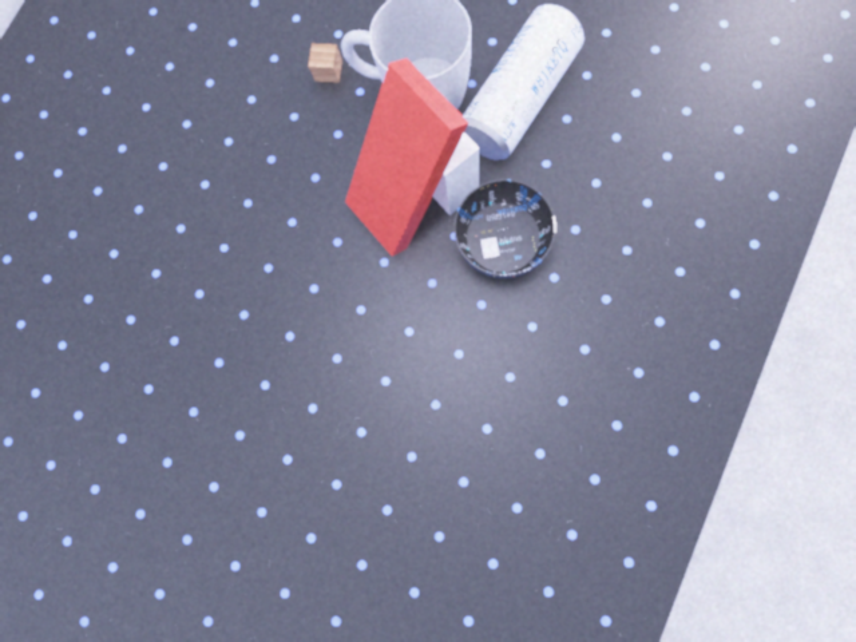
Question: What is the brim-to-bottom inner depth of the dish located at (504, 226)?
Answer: About 2.8 cm

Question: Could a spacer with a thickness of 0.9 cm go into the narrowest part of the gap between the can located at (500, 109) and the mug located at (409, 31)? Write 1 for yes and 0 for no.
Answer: 1

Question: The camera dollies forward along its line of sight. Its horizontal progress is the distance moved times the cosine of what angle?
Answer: About 78°

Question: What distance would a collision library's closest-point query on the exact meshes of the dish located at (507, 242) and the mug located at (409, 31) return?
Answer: About 8.0 cm

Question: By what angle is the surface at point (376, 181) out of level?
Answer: About 59°

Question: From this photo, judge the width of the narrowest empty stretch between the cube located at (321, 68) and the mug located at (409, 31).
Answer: About 2.0 cm

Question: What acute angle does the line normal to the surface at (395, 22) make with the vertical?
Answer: About 88°

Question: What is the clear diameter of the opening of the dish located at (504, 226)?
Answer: About 8.3 cm

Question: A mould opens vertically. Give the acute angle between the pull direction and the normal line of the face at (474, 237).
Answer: About 2°

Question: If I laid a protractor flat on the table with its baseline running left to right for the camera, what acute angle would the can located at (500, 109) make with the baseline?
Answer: About 57°

